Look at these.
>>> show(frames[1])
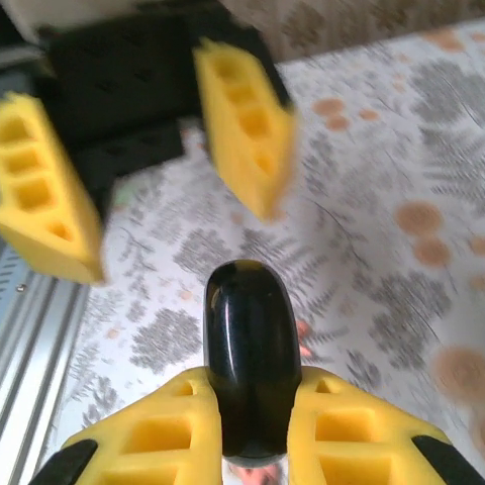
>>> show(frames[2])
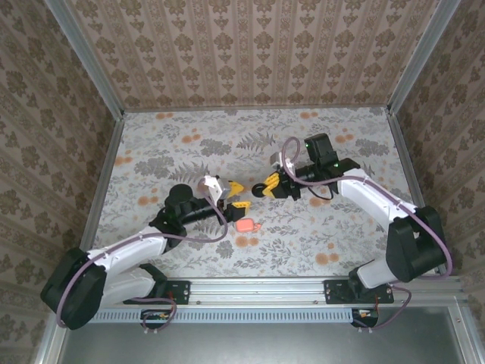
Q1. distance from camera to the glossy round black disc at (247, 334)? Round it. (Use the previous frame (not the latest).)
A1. 8 cm

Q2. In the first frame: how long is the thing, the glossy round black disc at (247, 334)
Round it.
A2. 4 cm

